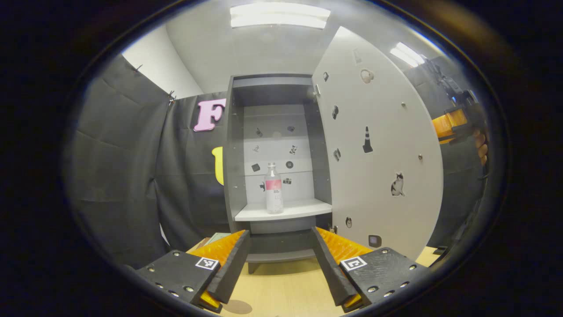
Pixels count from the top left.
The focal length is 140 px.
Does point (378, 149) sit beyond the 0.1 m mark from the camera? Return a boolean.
true

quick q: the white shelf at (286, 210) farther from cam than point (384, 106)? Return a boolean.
true

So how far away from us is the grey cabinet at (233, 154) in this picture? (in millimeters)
535 mm

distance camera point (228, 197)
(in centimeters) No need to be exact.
42 cm

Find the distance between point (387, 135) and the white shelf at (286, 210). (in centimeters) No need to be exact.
46 cm

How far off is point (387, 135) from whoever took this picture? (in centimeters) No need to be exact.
21 cm

